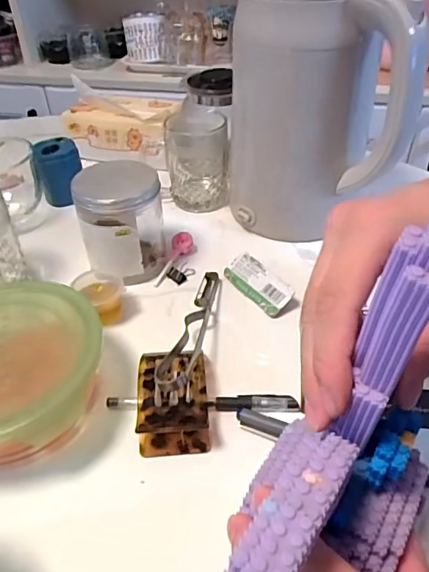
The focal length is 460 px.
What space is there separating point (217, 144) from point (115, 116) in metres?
0.189

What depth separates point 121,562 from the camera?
11.01 inches

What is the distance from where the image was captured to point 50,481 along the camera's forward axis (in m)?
0.311

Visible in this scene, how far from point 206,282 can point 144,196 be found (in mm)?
107

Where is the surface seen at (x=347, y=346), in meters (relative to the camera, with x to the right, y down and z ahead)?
(0.055, 0.025, 0.189)

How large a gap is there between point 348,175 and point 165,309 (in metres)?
0.229

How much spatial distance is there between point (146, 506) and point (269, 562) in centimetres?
18.2

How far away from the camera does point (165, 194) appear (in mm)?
586

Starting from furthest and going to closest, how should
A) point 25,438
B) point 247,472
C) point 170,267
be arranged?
point 170,267, point 247,472, point 25,438

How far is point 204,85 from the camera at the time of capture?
1.871ft

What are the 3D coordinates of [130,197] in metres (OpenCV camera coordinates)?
(-0.076, -0.080, 0.412)

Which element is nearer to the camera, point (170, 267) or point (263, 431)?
point (263, 431)

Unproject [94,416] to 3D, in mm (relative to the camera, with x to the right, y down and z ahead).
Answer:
(-93, 101, 352)

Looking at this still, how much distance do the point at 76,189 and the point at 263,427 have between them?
27.2 cm

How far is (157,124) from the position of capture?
61.2cm

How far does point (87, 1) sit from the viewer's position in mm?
1026

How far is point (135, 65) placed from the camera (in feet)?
2.912

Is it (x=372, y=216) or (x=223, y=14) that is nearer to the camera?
(x=372, y=216)

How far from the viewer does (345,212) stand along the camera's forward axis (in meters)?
0.211

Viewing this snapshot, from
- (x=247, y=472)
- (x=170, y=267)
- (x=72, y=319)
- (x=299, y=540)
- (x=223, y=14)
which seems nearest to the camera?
(x=299, y=540)

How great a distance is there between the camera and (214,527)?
296mm

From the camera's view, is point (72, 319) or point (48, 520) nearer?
point (48, 520)

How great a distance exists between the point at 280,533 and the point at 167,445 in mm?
187
